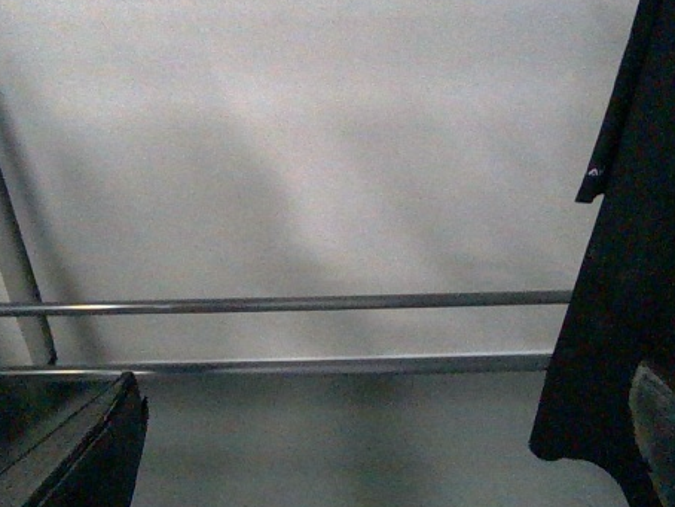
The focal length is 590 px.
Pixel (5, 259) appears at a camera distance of 54 in.
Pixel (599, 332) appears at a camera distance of 31 in.
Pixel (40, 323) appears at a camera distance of 60 in.
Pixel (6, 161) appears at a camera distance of 51 in.
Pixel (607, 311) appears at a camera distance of 30 in.
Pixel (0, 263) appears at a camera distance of 54 in.
